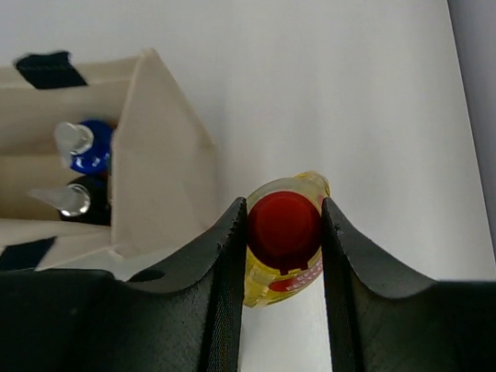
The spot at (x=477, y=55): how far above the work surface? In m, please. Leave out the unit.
0.016
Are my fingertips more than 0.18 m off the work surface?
yes
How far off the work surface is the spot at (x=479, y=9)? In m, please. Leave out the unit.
0.043
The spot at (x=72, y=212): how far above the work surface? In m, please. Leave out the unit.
0.172
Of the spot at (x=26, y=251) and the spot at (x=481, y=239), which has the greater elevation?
spot at (x=26, y=251)
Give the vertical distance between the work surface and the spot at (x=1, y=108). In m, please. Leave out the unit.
0.183
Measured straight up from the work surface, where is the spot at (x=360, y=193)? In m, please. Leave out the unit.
0.000
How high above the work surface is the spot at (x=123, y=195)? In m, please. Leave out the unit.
0.256
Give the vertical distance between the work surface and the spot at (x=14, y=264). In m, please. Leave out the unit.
0.241
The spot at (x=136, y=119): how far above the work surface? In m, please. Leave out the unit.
0.249
